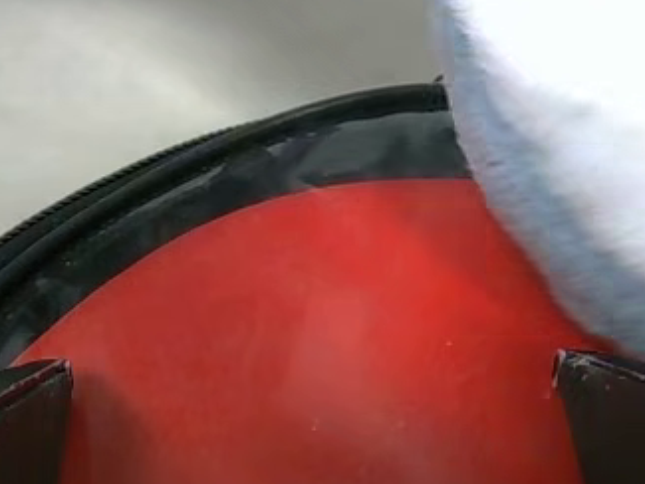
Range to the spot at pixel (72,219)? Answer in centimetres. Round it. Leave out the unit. 11
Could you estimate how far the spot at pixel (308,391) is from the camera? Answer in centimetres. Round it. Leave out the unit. 10
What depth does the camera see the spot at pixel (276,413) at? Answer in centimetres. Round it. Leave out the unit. 10
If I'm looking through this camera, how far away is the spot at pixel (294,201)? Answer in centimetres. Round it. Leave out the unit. 12
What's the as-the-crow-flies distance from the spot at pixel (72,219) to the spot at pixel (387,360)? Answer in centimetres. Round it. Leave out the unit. 5
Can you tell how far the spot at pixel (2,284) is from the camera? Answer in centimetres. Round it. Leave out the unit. 10
